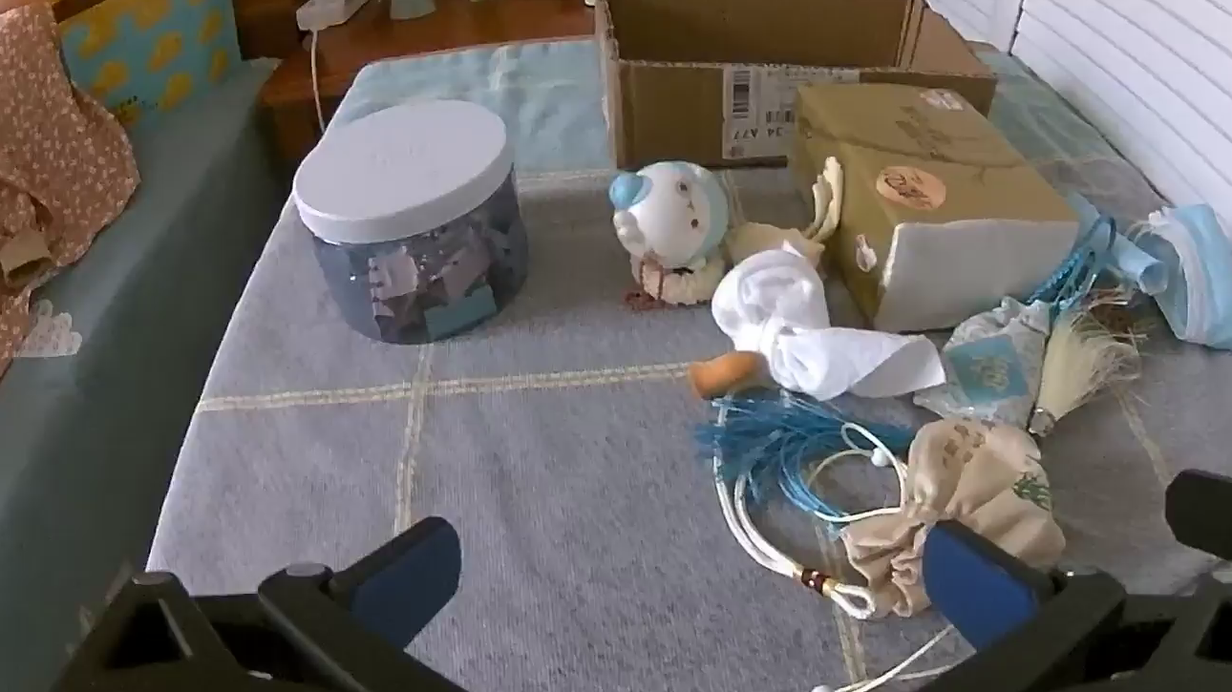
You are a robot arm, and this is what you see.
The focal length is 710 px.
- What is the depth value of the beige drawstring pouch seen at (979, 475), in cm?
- Maybe 21.7 centimeters.
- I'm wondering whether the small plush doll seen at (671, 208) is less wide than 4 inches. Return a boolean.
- true
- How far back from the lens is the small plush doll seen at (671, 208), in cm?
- Approximately 28.2 centimeters.
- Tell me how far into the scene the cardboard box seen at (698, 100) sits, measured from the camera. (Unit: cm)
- It's 35.8 centimeters away.
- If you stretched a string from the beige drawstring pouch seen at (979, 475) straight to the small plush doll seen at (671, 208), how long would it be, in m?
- Just about 0.155 meters.
